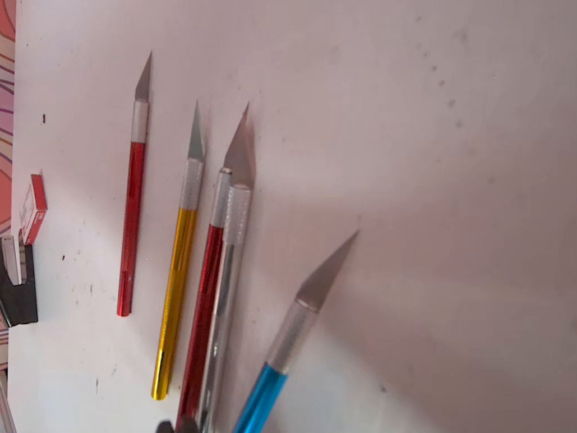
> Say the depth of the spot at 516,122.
Maybe 10 cm.
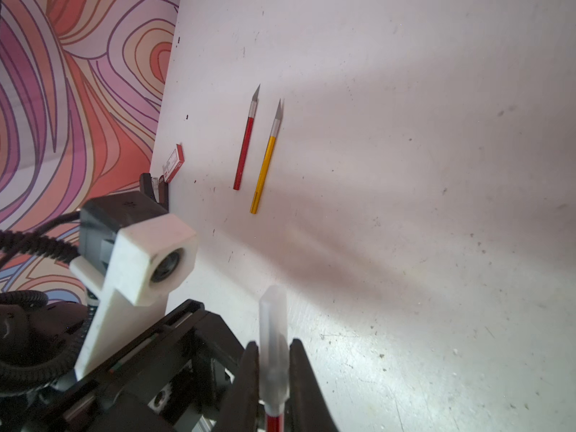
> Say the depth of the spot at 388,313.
Maybe 20 cm.
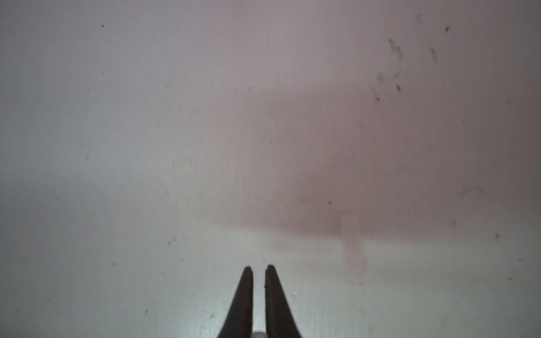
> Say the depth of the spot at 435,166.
Maybe 14 cm.
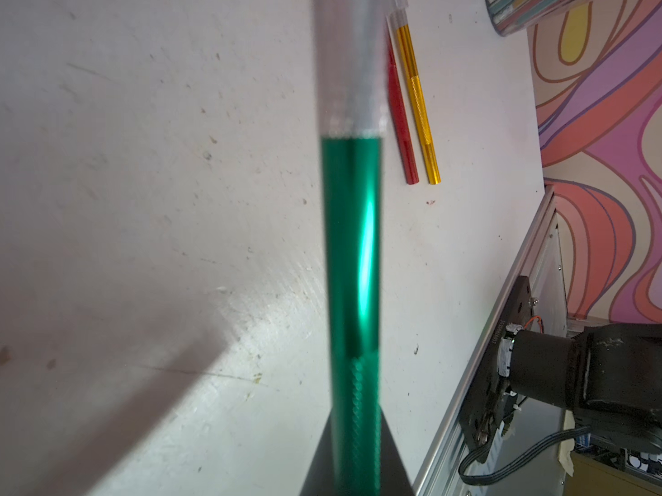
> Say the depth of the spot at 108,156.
Maybe 10 cm.
